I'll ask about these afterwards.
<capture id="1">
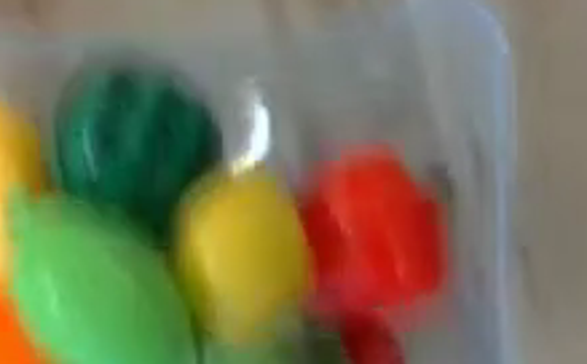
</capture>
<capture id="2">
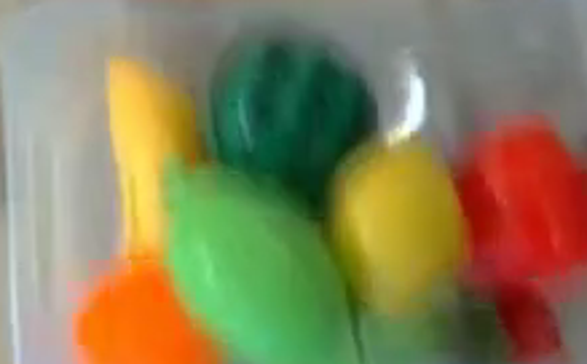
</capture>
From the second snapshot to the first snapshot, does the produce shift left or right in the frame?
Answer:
Left
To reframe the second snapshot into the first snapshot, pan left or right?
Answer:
Right
